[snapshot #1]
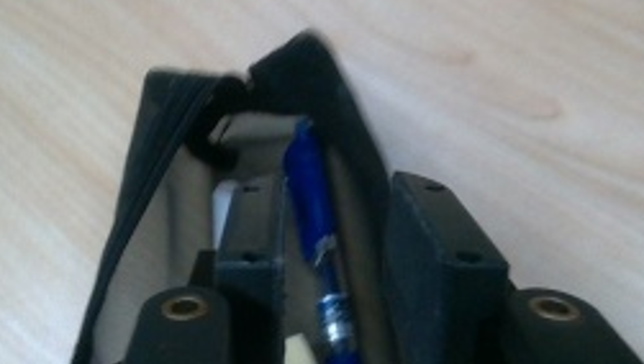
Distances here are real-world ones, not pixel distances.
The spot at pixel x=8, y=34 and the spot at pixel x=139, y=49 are 7.5 cm apart.
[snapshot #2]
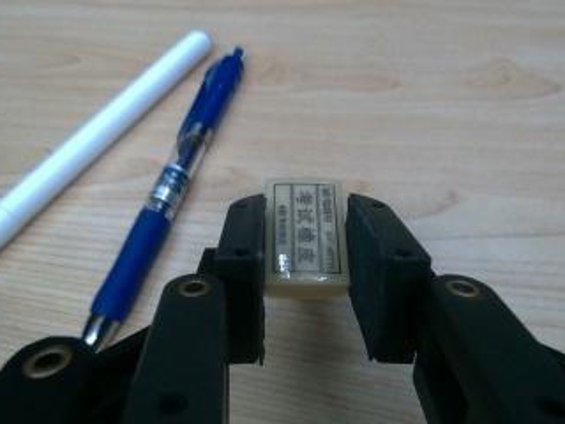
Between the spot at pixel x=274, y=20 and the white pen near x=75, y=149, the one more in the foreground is the white pen near x=75, y=149.
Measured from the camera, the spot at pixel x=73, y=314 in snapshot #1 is 21.5 cm away.
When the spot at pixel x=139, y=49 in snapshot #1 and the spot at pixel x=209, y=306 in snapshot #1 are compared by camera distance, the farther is the spot at pixel x=139, y=49 in snapshot #1.
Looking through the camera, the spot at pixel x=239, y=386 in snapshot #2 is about 11.5 cm away.
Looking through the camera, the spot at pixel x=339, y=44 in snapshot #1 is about 25.4 cm away.
